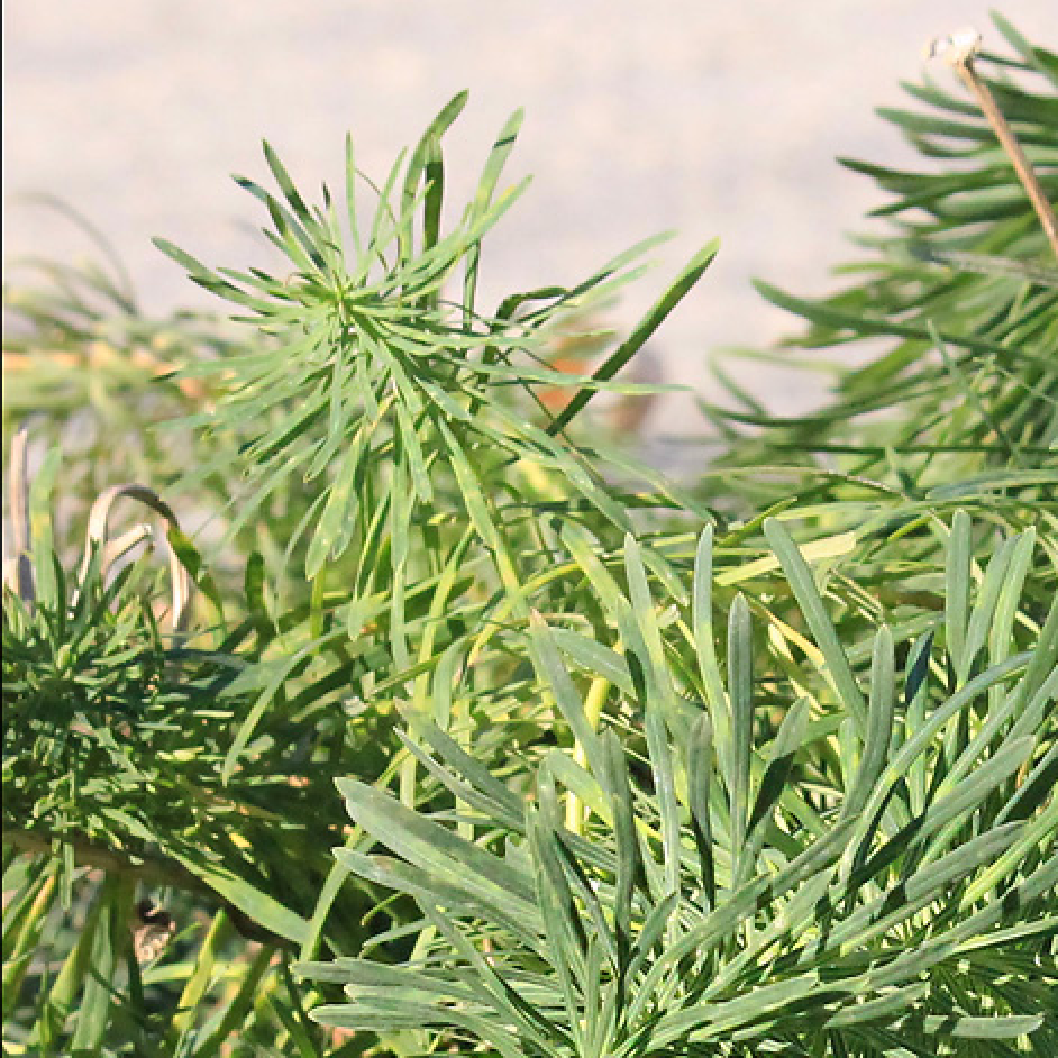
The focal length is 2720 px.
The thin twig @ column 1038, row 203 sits 39 centimetres from the camera.
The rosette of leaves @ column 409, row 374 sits 34 centimetres from the camera.
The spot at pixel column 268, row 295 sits 34 centimetres from the camera.
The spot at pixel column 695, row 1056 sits 27 centimetres from the camera.
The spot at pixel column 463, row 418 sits 33 centimetres from the camera.
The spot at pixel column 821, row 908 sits 27 centimetres from the camera.
